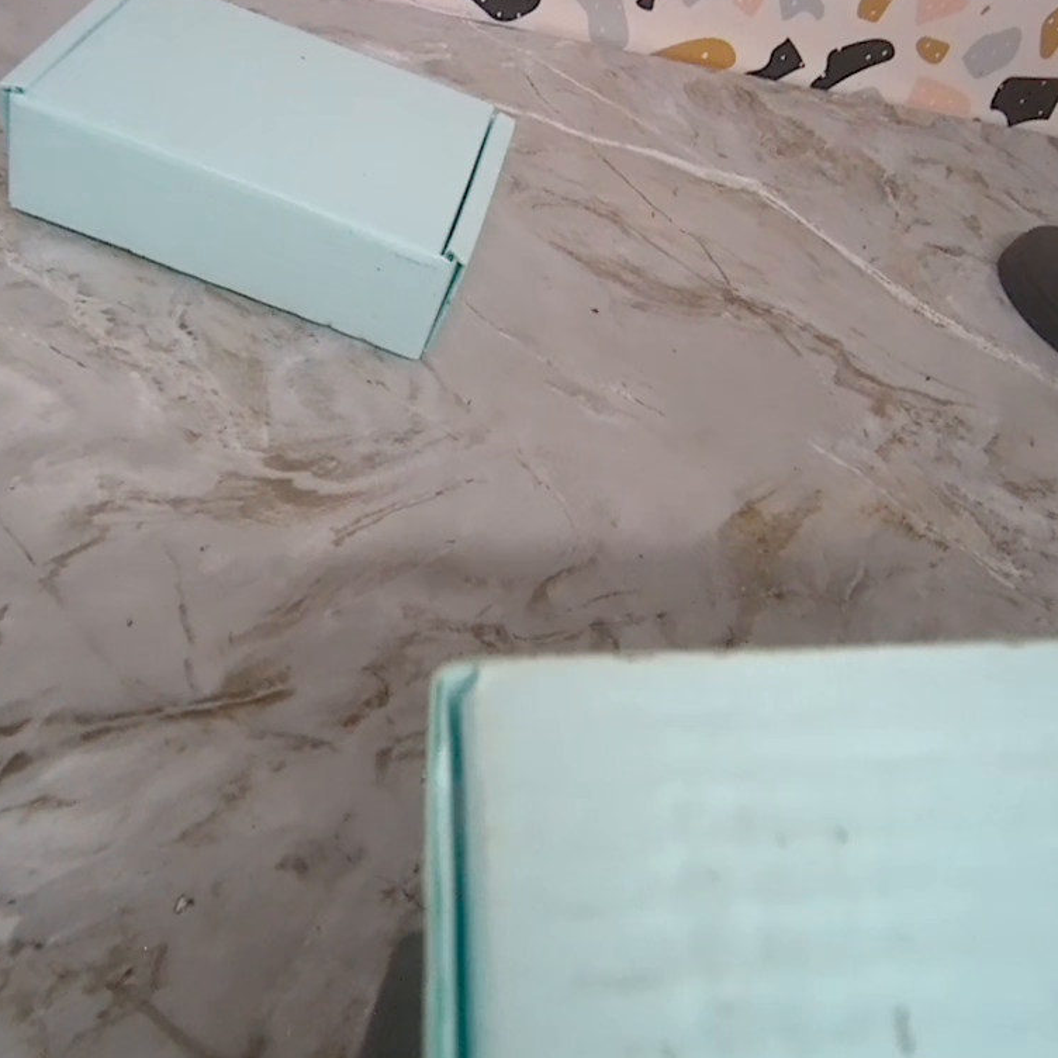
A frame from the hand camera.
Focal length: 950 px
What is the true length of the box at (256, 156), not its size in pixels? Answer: 158 millimeters or so.
